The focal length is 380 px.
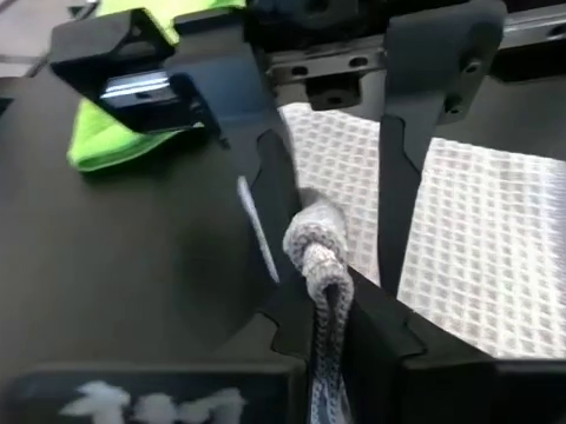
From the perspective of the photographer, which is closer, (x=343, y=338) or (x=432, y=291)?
(x=343, y=338)

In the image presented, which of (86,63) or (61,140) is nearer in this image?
(86,63)

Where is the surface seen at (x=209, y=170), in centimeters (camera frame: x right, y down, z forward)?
(-4.4, -2.5, 22.8)

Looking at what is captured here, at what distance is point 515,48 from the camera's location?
0.137m

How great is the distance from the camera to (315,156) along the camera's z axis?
0.229 meters

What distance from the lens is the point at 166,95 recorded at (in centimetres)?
14.9

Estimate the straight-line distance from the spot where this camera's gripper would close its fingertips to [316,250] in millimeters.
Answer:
13

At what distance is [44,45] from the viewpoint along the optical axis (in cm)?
190.0

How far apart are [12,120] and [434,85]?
10.59 inches

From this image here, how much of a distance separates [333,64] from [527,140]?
0.578 feet

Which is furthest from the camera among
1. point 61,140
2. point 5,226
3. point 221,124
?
point 61,140

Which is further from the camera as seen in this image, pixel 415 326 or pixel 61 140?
pixel 61 140

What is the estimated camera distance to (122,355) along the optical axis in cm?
16.3

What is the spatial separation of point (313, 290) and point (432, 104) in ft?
0.228

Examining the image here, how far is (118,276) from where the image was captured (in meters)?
0.186

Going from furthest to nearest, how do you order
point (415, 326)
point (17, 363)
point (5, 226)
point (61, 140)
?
point (61, 140), point (5, 226), point (17, 363), point (415, 326)

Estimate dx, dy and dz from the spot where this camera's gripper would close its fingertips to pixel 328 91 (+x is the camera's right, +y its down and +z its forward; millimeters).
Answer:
(6, -66, 40)

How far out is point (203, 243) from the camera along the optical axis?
19.7 cm

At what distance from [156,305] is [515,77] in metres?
0.177

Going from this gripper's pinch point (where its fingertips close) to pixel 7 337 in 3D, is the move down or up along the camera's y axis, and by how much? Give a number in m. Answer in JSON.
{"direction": "down", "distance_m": 0.036}

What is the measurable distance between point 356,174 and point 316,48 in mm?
99

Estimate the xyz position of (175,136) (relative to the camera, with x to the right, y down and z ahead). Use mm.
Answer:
(-69, -49, 246)

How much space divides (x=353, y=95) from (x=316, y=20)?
0.123 ft

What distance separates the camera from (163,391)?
3.6 cm

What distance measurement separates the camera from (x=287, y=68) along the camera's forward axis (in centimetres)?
13.5

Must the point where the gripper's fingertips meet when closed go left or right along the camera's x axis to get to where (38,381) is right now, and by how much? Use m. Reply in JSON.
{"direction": "left", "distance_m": 0.034}

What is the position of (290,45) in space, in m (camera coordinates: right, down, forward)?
(0.003, -0.058, 0.134)
